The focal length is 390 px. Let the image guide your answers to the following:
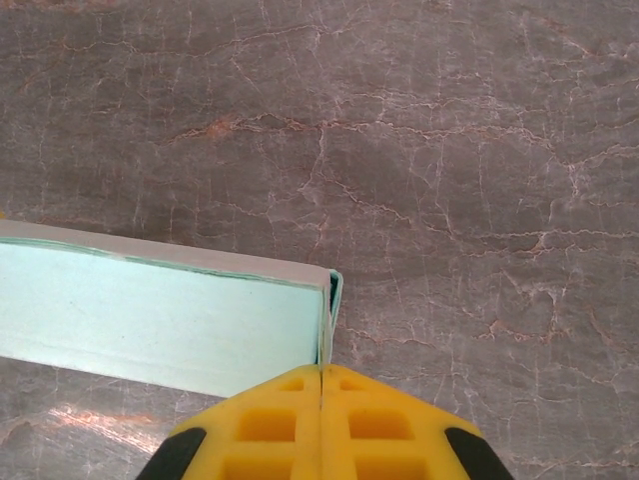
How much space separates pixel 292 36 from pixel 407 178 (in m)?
0.113

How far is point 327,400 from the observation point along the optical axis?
73 mm

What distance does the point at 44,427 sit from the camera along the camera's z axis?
0.692 ft

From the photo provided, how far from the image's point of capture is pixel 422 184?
0.225 meters

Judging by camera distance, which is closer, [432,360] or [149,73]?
[432,360]

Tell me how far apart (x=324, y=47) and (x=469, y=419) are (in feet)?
0.751

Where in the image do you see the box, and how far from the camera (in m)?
(160, 310), 0.107 m

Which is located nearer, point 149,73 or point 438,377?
point 438,377

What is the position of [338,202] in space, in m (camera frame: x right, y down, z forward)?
(0.009, -0.020, 0.225)

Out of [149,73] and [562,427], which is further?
[149,73]

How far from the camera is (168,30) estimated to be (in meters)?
0.241

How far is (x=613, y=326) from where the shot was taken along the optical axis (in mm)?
213

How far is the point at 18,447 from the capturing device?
210 mm

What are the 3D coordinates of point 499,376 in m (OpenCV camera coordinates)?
(0.096, 0.076, 0.210)

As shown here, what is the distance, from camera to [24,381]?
21.4 cm

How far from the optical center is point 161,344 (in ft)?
0.359

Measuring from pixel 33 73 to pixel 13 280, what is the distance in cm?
19.1

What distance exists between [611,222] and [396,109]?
0.139 m
